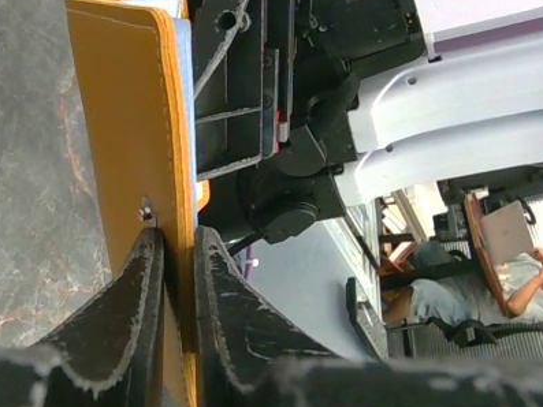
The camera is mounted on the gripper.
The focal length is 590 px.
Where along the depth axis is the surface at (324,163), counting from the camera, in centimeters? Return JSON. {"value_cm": 39.8}
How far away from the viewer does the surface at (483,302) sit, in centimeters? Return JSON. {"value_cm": 363.1}
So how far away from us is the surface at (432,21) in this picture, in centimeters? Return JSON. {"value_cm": 72.0}
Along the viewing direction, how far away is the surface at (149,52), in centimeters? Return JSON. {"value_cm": 12.0}
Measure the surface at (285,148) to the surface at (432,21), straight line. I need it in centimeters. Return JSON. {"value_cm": 42.0}
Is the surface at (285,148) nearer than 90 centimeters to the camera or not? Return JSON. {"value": true}
